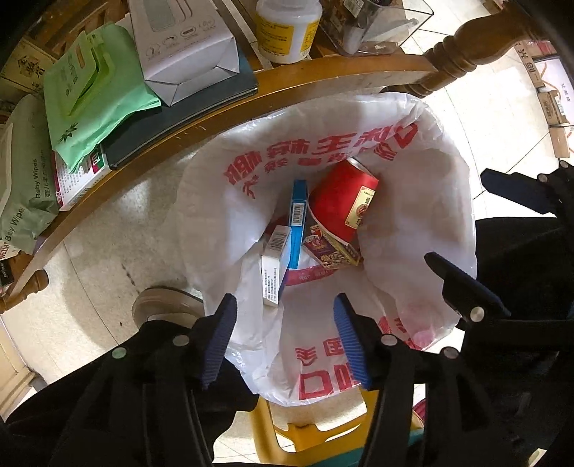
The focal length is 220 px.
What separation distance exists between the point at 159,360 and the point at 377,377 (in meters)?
0.07

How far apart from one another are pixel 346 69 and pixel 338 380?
29.7 cm

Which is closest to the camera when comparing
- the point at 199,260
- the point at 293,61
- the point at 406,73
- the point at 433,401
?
the point at 433,401

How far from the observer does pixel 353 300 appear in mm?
265

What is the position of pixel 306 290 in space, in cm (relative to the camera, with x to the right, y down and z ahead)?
(3.3, 7.0, 31.6)

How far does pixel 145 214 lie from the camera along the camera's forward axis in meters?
0.33

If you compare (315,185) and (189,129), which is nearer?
(189,129)

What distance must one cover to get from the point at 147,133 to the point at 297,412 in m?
0.63

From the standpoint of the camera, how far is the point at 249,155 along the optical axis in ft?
0.50

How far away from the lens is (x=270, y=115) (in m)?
0.12

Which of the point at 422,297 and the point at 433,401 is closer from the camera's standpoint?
the point at 433,401

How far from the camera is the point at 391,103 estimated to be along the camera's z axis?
12.6 centimetres

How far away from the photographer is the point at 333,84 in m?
0.18

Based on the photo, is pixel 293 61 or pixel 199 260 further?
pixel 293 61

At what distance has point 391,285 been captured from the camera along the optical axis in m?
0.24

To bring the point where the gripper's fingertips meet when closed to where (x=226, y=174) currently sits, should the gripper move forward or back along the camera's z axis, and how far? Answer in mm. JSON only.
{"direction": "forward", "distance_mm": 25}

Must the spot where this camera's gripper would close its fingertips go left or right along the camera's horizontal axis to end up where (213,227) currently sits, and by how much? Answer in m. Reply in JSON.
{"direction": "left", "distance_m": 0.047}

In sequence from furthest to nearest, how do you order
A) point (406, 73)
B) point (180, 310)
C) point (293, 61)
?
point (180, 310)
point (406, 73)
point (293, 61)

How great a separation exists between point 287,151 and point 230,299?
4.90 inches

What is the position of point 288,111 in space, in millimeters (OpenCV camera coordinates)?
(3, -80, 119)

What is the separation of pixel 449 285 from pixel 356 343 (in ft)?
0.20

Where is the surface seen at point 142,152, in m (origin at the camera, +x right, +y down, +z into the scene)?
(-0.127, -0.080, 0.156)

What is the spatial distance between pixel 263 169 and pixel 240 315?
129 millimetres

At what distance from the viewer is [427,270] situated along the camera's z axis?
0.646 ft

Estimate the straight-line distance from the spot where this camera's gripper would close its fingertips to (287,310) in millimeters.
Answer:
167

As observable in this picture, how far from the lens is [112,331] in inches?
14.40

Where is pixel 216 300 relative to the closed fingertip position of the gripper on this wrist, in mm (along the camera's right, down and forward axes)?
(-43, 3, 4)
